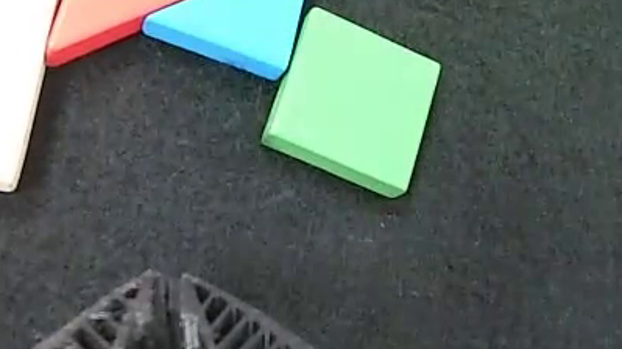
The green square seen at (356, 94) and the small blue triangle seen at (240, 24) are 3cm apart.
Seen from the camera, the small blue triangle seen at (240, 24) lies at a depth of 17cm.
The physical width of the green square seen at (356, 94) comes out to 4cm.
